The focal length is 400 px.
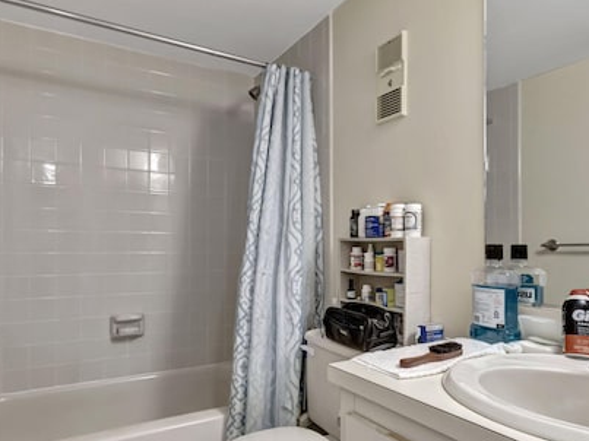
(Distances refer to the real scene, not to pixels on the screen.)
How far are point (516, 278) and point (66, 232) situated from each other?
2.05m

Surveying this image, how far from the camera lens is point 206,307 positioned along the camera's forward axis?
2.42 m

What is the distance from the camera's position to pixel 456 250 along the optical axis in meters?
1.30

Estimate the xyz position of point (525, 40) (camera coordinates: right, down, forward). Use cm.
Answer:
(67, -52, 121)

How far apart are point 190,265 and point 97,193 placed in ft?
2.11

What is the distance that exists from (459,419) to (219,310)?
1984mm

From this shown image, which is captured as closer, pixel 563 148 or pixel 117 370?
pixel 563 148

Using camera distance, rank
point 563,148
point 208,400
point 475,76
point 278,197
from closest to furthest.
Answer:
point 563,148, point 475,76, point 278,197, point 208,400

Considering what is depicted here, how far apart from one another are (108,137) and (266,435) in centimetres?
172

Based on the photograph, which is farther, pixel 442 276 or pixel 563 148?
pixel 442 276

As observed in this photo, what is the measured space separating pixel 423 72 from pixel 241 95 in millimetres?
1425

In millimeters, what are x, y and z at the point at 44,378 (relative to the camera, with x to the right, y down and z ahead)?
(-1270, 811, 1984)

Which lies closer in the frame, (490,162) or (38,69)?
(490,162)

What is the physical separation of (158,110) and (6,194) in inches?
34.9

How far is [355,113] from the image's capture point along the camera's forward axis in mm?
1761

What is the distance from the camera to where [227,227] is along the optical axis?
2.52m

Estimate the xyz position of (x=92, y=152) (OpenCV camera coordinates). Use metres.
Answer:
(-1.07, -0.35, 2.16)

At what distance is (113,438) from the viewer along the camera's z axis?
1398 mm

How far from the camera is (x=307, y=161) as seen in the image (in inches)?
73.5

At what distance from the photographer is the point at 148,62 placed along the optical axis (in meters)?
2.34

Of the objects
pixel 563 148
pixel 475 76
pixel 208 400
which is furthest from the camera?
pixel 208 400

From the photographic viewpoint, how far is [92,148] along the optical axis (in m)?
2.16

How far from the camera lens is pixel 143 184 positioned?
2.28 meters
